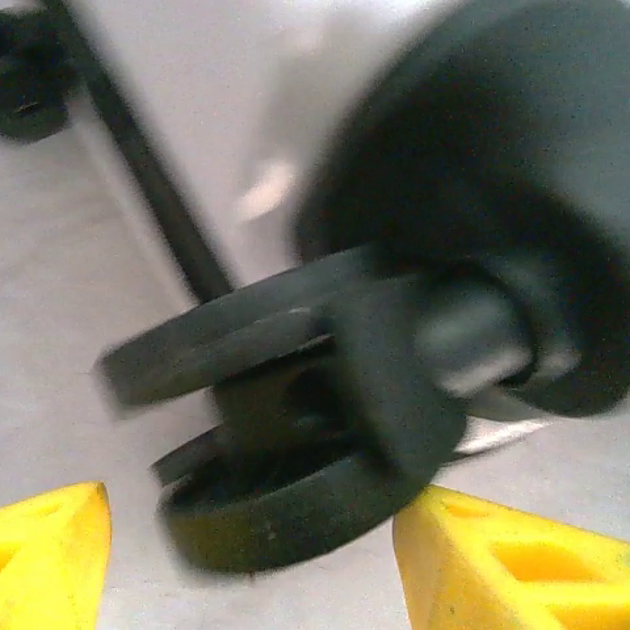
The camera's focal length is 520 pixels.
Input: Relative to the gripper, how far over to the left or right is the blurred black wheel at (289,505)?
Output: 0.5 cm right.
Input: How much should the hand move up or down, in its own frame, to line up with the blurred black wheel at (289,505)?
Output: 1.7 cm up.
